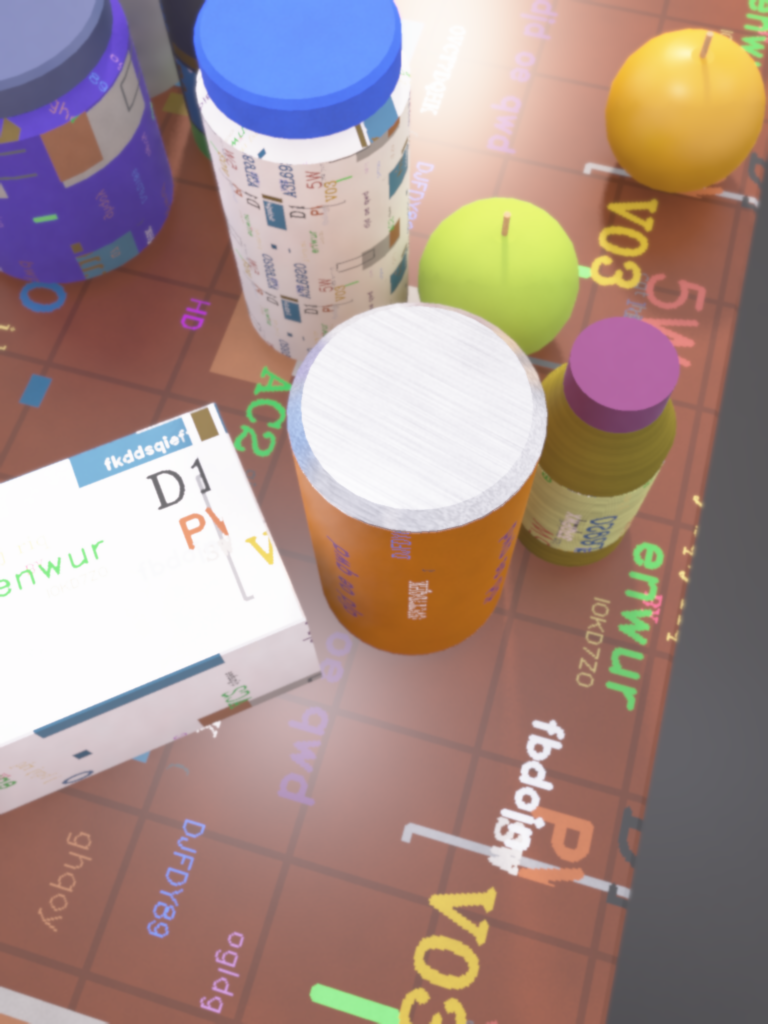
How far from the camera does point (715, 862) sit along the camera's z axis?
47.71 inches

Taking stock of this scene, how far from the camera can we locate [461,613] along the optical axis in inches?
12.52

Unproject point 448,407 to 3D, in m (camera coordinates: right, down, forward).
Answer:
(0.016, -0.026, 0.255)

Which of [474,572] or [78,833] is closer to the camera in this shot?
[474,572]

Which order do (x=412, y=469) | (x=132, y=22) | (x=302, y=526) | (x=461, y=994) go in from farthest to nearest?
(x=132, y=22)
(x=302, y=526)
(x=461, y=994)
(x=412, y=469)

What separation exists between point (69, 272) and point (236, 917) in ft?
0.825

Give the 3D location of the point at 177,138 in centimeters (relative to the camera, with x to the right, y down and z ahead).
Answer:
(-9.1, -16.4, 44.9)

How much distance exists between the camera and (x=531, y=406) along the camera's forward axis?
255mm

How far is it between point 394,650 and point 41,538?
0.396 feet

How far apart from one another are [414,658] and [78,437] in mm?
155

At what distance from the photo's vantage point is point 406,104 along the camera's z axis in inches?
11.98

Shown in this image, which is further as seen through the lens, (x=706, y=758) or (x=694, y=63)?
(x=706, y=758)

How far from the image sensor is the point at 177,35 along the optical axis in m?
0.384

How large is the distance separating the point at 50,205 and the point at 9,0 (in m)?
0.067

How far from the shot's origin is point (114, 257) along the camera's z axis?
409 mm

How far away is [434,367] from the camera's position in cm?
26.0

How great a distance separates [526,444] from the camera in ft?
0.824
